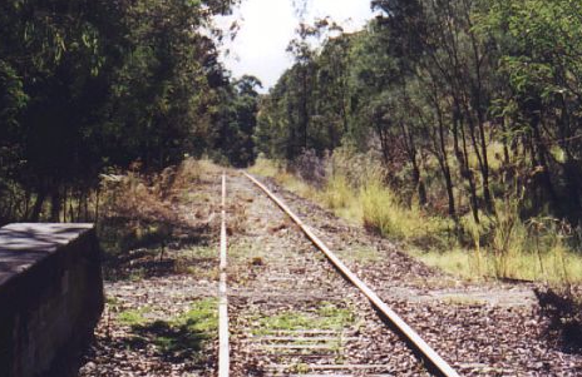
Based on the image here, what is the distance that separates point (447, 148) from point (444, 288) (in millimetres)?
17287

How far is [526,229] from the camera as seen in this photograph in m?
15.8

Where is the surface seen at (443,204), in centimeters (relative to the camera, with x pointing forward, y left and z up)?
(2203, -412, -44)

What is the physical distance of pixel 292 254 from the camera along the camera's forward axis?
14.0 meters

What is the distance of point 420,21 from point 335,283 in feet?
35.4

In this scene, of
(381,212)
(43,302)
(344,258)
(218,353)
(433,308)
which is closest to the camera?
(43,302)

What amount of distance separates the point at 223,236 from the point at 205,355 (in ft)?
27.2

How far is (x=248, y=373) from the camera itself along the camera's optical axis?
669cm

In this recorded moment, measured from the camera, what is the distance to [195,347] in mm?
7724

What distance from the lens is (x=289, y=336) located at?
320 inches

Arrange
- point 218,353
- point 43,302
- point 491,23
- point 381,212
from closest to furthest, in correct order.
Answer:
point 43,302
point 218,353
point 491,23
point 381,212

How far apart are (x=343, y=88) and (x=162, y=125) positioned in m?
21.9

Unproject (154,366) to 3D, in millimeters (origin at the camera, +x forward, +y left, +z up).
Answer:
(7053, 1201, -1573)

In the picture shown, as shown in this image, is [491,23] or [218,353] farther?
[491,23]

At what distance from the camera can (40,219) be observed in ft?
55.4

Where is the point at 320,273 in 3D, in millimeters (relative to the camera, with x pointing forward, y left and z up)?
(11987, -435, -1267)

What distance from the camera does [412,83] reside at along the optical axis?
71.6 feet

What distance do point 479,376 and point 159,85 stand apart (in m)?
11.8

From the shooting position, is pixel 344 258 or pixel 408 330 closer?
pixel 408 330

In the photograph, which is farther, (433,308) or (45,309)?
(433,308)

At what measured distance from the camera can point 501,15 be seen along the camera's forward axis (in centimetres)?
1040

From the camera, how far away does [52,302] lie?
6164 millimetres

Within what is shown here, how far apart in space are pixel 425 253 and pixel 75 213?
27.1 ft
